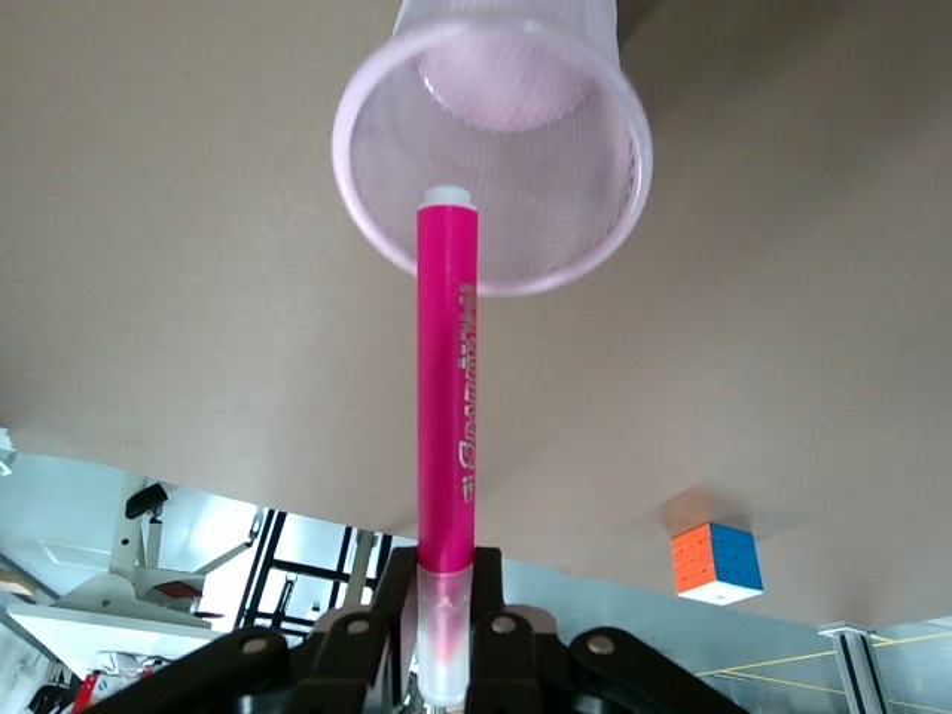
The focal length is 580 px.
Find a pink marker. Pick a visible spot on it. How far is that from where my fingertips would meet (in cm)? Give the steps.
Where the fingertips would meet: pixel (444, 581), depth ≈ 16.4 cm
Pink marker: pixel (448, 219), depth ≈ 13.4 cm
Ahead = object depth - fingertip depth = 13.4 - 16.4 = -3.0 cm
Right of the fingertips ≈ 0.3 cm
Down from the fingertips ≈ -9.6 cm
Straight-line distance = √(ahead² + right² + down²) = √((-3.0)² + 0.3² + (-9.6)²) = 10.1 cm
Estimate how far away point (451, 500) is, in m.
0.142
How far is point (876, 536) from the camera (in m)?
0.569
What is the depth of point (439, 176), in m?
0.207
